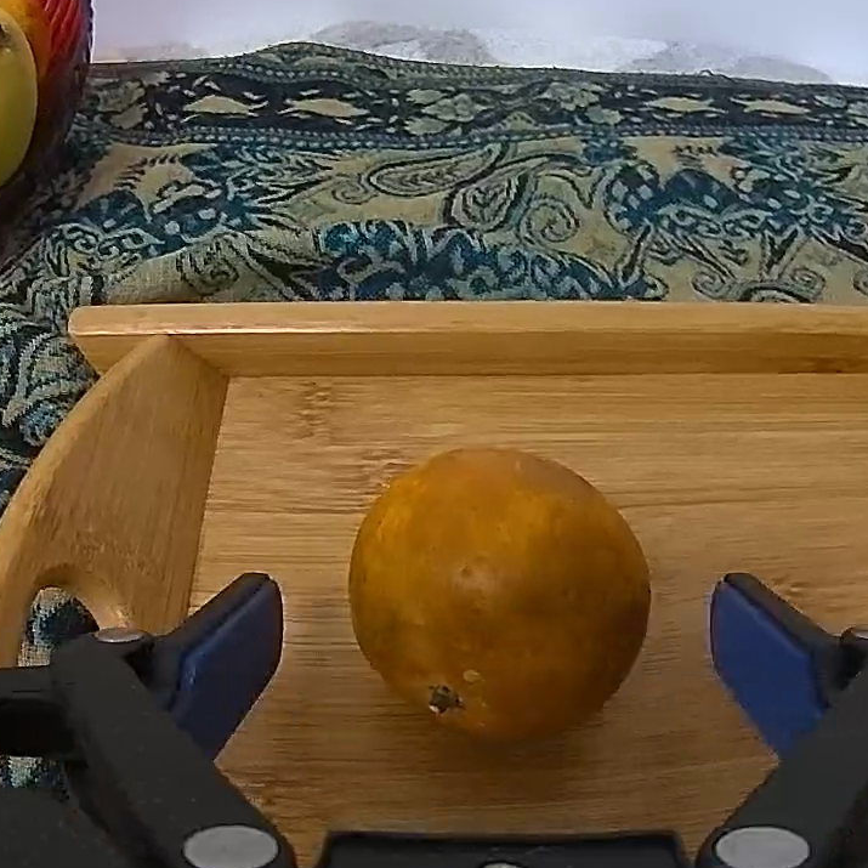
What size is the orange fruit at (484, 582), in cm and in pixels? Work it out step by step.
Real size ≈ 4.8 cm
Opposite edges: (371, 509), (627, 674)
Size in the image = sqrt((627 - 371)^2 + (674 - 509)^2) = 305 px
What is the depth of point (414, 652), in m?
0.131
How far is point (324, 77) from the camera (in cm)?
39.7
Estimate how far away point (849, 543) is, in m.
0.202
